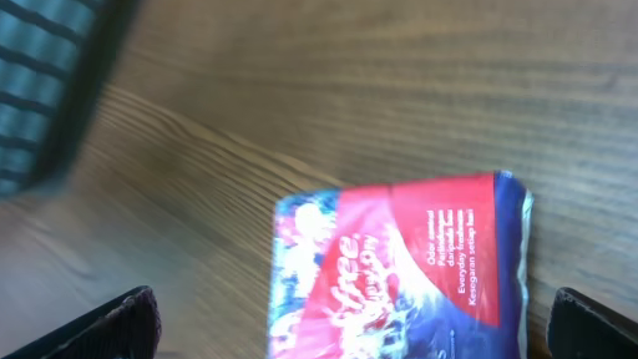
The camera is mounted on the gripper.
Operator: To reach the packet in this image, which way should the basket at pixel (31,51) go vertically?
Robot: down
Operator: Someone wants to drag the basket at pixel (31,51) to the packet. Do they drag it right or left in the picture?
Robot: right
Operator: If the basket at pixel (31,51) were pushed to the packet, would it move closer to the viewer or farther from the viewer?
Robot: closer
